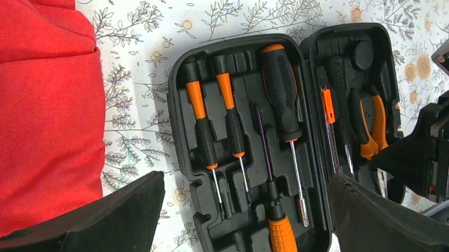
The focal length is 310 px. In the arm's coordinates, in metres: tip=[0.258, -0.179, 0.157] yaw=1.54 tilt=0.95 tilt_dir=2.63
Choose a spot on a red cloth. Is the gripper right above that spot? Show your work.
Red cloth: at (51, 80)
Going straight down, the gripper lands at: (159, 150)
Error right in the image ≈ -0.080 m
Error up in the image ≈ 0.054 m
Image right, in the arm's axes = (cos(yaw), sin(yaw)) = (cos(1.54), sin(1.54)) = (0.031, 1.000)
Image up, in the arm's axes = (-sin(yaw), cos(yaw)) = (-1.000, 0.031)
Move = error right · image right + error up · image up = -0.080 · (0.031, 1.000) + 0.054 · (-1.000, 0.031) = (-0.056, -0.078) m
Goal = tip + move = (0.258, -0.179) + (-0.056, -0.078) = (0.202, -0.257) m
Distance to move = √((-0.056)² + (-0.078)²) = 0.096 m
Lined up (within 0.02 m)? 0.096 ≥ 0.02, so no
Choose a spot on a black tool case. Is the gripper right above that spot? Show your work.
Black tool case: at (236, 243)
Going straight down, the gripper lands at: (159, 150)
Error right in the image ≈ 0.066 m
Error up in the image ≈ -0.092 m
Image right, in the arm's axes = (cos(yaw), sin(yaw)) = (cos(1.54), sin(1.54)) = (0.031, 1.000)
Image up, in the arm's axes = (-sin(yaw), cos(yaw)) = (-1.000, 0.031)
Move = error right · image right + error up · image up = 0.066 · (0.031, 1.000) + (-0.092) · (-1.000, 0.031) = (0.094, 0.063) m
Goal = tip + move = (0.258, -0.179) + (0.094, 0.063) = (0.352, -0.116) m
Distance to move = √(0.094² + 0.063²) = 0.113 m
Lined up (within 0.02 m)? 0.113 ≥ 0.02, so no
